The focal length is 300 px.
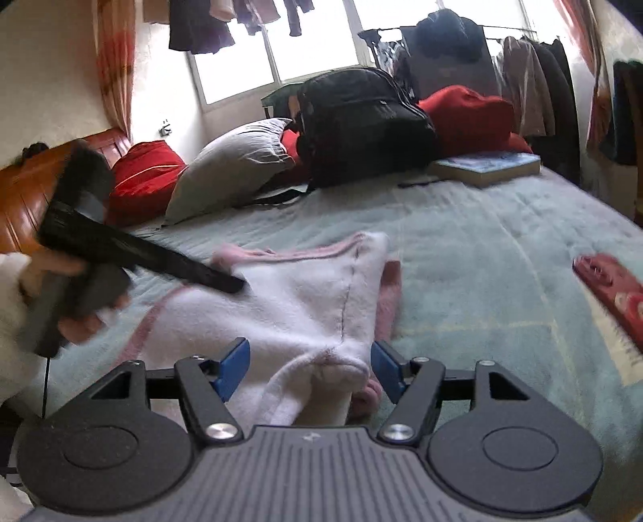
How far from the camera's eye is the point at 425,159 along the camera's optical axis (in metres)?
0.688

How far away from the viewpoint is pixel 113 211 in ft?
3.615

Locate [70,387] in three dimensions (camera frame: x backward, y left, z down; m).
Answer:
(-0.247, 0.283, 0.133)

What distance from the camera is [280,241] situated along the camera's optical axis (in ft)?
1.548

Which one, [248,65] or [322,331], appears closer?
[322,331]

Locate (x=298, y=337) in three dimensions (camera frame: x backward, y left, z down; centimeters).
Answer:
(-18.6, 0.8, 4.0)

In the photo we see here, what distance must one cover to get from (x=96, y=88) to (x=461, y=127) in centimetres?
209.5

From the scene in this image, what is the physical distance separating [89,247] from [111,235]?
2.6cm

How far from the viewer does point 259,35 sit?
2067 millimetres

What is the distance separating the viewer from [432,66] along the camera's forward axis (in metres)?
1.361

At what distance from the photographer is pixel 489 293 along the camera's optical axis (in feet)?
0.828

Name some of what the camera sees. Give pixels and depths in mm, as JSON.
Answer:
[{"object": "black backpack", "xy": [362, 125], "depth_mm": 614}, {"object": "pale green quilted bed", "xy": [482, 249], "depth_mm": 320}, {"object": "fleecy white-and-pink garment", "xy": [297, 297], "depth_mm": 254}]

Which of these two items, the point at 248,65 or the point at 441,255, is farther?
the point at 248,65

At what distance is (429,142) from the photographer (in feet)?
2.092

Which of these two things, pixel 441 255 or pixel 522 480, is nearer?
pixel 522 480

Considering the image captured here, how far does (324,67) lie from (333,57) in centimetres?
12.2

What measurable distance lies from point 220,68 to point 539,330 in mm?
3145

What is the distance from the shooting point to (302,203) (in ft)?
2.170
